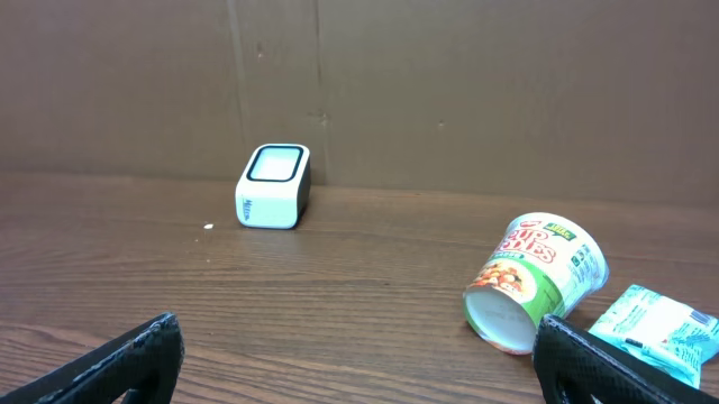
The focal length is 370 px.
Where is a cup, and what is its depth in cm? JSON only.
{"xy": [545, 268], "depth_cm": 29.9}
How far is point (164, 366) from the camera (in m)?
0.09
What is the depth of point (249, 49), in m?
0.59
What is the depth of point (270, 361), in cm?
31.0
